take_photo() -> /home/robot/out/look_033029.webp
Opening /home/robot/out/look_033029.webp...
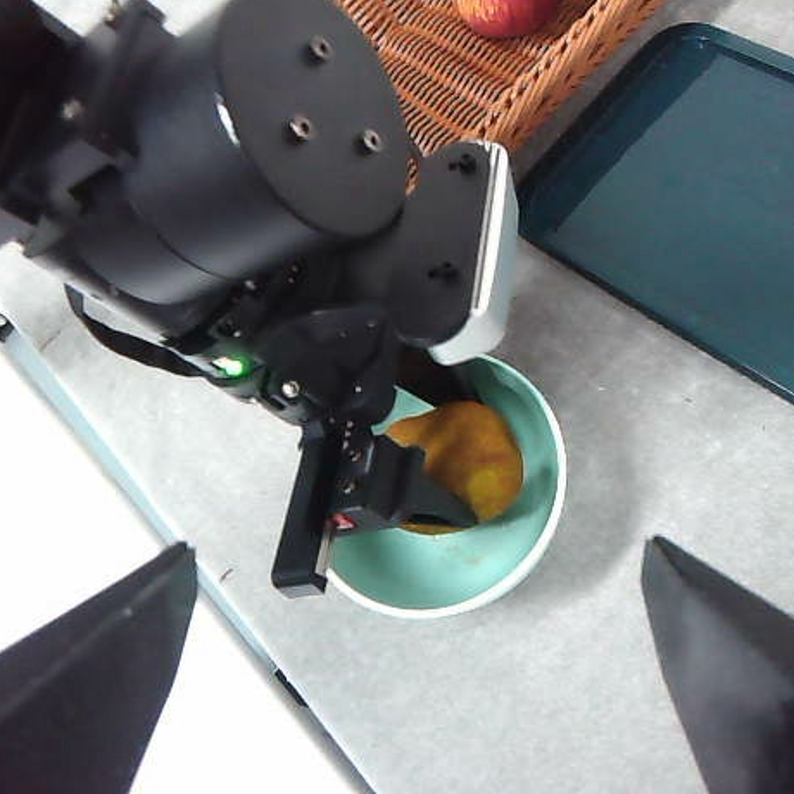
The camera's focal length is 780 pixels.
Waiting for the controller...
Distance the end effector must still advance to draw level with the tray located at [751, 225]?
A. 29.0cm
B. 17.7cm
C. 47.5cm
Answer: A
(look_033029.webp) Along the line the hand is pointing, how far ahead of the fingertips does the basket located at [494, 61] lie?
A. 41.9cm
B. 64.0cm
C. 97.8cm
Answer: A
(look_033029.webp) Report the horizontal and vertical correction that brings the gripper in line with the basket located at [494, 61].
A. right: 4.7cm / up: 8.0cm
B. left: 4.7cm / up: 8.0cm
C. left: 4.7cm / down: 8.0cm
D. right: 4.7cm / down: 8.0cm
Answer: A
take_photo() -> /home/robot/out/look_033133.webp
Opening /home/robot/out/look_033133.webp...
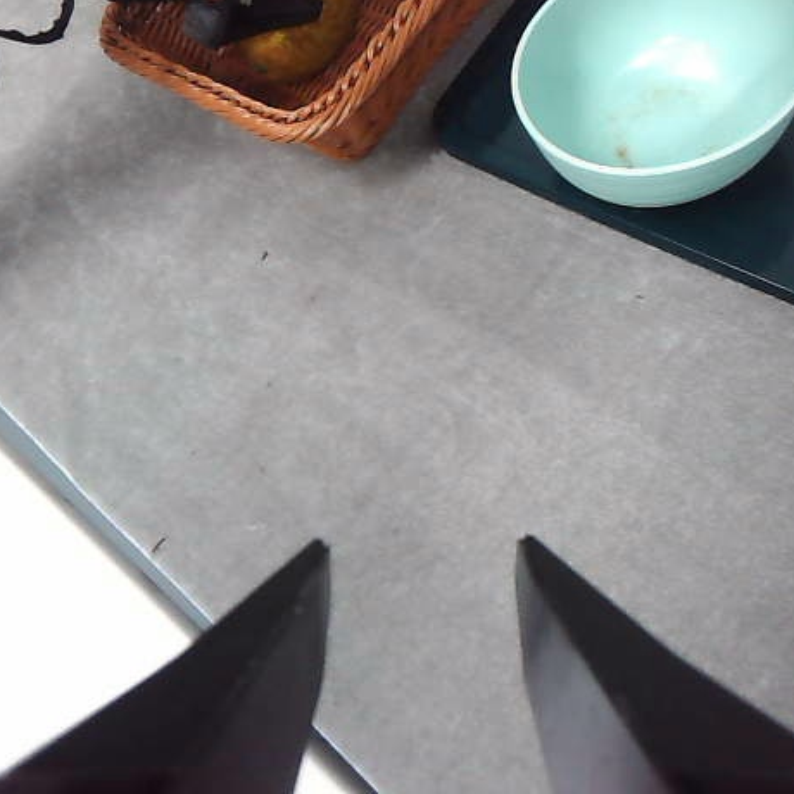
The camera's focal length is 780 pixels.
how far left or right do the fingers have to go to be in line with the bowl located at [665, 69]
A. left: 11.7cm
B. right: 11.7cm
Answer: B
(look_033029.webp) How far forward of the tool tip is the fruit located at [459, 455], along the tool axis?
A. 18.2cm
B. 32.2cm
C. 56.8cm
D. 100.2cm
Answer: A
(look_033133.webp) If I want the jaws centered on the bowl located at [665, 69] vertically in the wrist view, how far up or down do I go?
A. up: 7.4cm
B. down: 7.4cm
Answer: A
